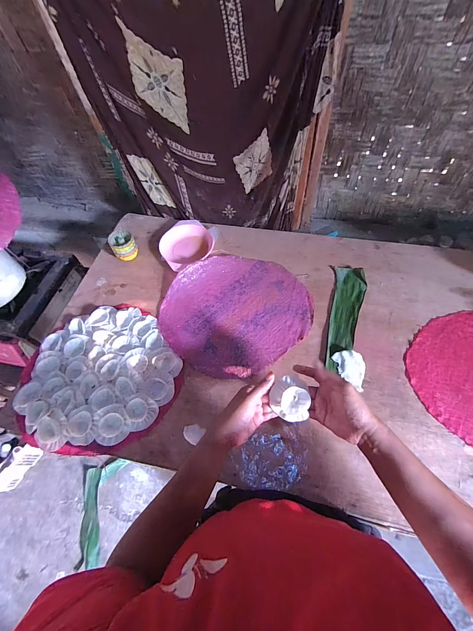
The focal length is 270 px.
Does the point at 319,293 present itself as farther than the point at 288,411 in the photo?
Yes

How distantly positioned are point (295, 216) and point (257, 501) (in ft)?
2.372

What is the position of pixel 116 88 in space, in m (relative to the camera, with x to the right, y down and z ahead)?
(-0.257, -0.485, 0.572)

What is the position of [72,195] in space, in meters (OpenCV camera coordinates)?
(-0.658, -0.481, 1.072)

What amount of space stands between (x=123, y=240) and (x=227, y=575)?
0.711 meters

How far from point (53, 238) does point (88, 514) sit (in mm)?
1252

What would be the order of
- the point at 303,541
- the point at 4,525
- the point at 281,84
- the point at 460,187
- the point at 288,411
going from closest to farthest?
1. the point at 303,541
2. the point at 288,411
3. the point at 281,84
4. the point at 460,187
5. the point at 4,525

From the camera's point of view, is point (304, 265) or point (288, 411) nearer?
point (288, 411)

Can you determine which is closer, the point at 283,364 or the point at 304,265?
the point at 283,364

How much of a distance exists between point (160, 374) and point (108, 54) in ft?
2.123

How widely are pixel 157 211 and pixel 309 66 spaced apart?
0.533 meters

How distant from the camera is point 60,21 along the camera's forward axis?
496 mm

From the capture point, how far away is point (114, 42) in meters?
0.507

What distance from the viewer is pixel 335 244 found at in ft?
2.446

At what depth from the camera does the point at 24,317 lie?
0.769 meters

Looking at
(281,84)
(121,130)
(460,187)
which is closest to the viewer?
(281,84)

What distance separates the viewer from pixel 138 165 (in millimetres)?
711

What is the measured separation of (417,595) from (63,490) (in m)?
1.592

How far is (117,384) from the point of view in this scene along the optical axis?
56.0cm

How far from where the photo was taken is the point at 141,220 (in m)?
0.825

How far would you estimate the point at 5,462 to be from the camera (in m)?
1.243

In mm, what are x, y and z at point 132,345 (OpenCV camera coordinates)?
(-237, 69, 611)

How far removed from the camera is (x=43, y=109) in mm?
815
